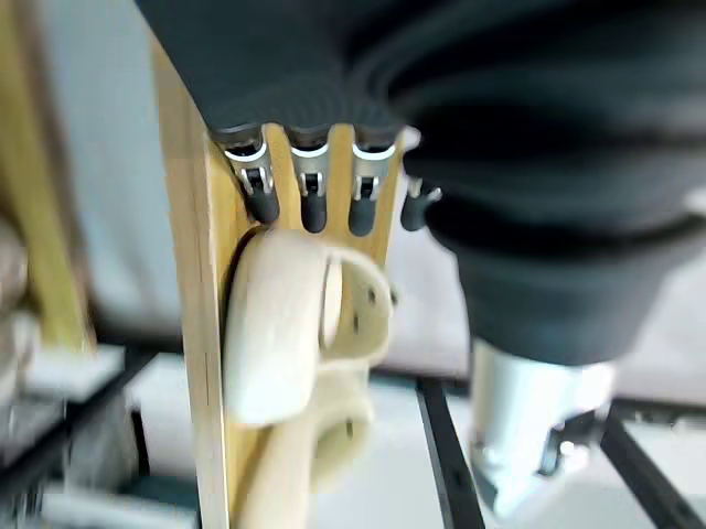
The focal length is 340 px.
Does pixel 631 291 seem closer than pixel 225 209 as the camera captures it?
Yes

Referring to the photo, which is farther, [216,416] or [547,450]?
[547,450]

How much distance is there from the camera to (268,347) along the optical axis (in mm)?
124

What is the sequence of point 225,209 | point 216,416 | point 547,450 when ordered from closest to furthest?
point 225,209 → point 216,416 → point 547,450

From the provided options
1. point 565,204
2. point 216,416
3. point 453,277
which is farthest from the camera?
point 453,277

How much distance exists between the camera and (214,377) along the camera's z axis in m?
0.122

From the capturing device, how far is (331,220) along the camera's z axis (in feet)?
0.985

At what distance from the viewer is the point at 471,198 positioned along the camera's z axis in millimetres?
61

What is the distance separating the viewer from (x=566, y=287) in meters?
0.067

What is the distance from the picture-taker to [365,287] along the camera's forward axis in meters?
0.229

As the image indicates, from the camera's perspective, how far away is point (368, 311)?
0.784 feet

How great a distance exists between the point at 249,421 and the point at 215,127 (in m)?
0.107

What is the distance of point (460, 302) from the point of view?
0.404 m

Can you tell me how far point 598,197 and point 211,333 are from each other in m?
0.108

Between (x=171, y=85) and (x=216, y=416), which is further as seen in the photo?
(x=216, y=416)

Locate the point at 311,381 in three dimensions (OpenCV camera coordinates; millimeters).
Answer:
(-20, 40, 143)

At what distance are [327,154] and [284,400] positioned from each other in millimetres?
94

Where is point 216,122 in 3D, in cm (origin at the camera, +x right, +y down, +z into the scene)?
(-2.9, -3.3, 7.0)

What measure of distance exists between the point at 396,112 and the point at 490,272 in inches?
1.46

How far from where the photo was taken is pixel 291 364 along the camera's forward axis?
12.9 centimetres

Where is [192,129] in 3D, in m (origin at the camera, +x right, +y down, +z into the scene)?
(-0.041, -0.039, 0.085)

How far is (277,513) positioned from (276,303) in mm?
122
